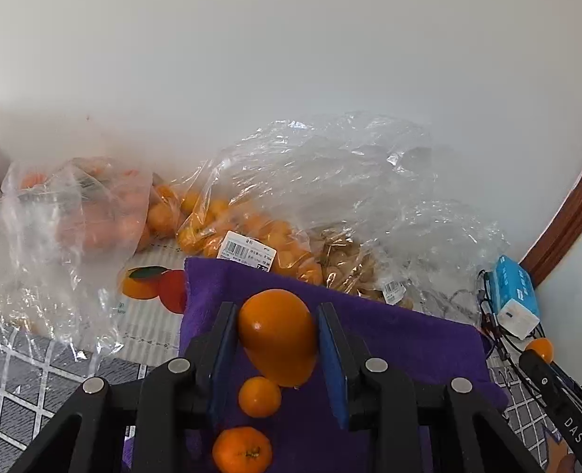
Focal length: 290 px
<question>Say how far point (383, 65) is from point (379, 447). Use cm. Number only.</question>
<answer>34.5</answer>
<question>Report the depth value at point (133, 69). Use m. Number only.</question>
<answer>0.258</answer>
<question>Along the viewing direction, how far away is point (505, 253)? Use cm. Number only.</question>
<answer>49.5</answer>
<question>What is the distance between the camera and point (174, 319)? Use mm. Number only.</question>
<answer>247</answer>
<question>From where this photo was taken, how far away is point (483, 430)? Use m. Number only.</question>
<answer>0.048</answer>
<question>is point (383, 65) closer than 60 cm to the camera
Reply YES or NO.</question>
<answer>YES.</answer>
